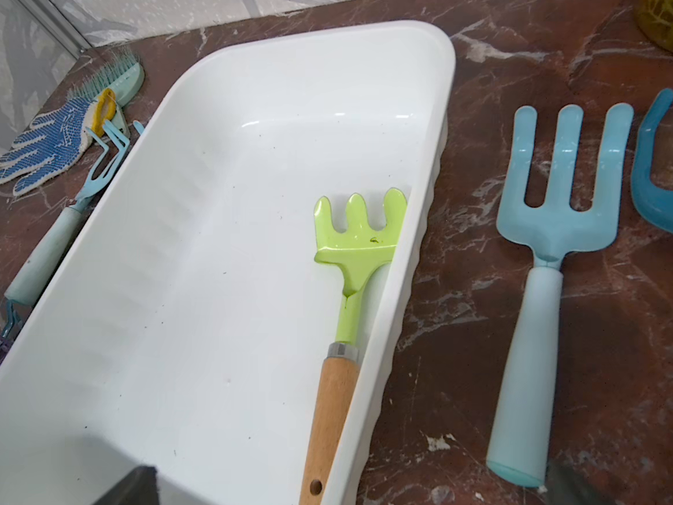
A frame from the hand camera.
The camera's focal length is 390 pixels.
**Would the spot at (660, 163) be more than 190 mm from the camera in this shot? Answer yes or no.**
Yes.

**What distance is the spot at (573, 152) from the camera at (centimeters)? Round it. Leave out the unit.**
25

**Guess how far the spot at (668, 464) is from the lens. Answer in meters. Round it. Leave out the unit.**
0.17

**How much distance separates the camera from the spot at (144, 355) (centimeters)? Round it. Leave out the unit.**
31

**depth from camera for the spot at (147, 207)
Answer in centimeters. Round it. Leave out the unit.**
33

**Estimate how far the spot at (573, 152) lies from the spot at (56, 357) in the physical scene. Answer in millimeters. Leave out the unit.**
379

